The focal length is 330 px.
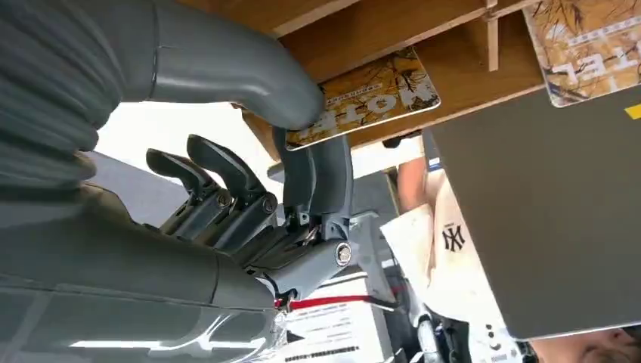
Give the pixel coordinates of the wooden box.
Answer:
[379, 26]

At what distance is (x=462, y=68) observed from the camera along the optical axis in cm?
14.7

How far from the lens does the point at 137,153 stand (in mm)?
384

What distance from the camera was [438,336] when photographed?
70.61 inches

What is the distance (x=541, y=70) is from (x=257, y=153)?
1.208ft

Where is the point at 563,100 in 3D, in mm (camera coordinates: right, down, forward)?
(96, -33, 128)

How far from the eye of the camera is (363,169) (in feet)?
1.841

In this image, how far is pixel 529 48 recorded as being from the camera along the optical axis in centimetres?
14.0

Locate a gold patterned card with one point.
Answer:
(366, 94)

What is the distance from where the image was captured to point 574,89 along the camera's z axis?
12.8cm

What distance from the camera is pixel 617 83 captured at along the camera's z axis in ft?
0.408

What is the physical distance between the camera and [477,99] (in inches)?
5.46

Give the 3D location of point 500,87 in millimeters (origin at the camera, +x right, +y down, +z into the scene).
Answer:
(76, -41, 137)
